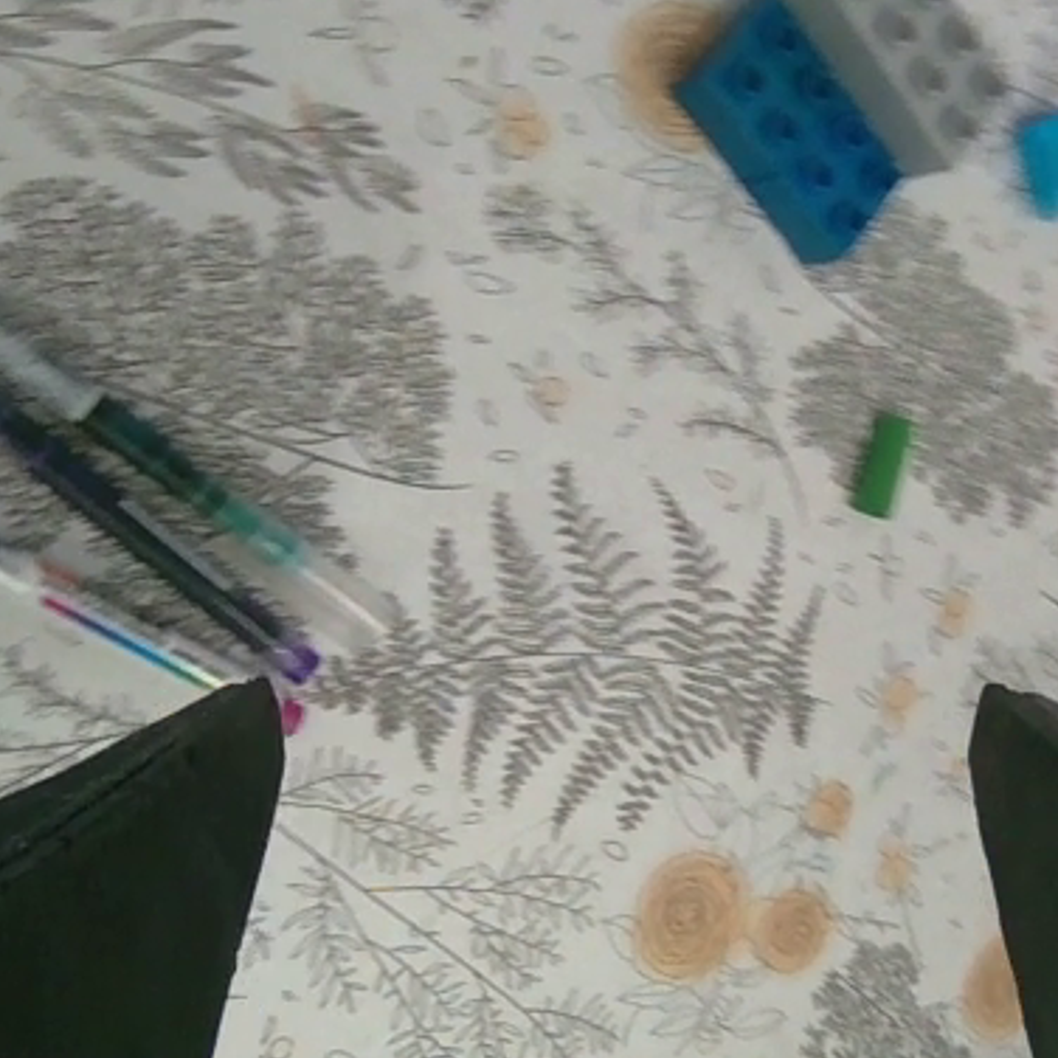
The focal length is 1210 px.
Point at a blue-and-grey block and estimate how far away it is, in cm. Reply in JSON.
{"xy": [884, 26], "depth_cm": 30.6}
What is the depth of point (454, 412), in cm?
30.3
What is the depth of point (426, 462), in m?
0.300
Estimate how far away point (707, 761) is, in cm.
35.5
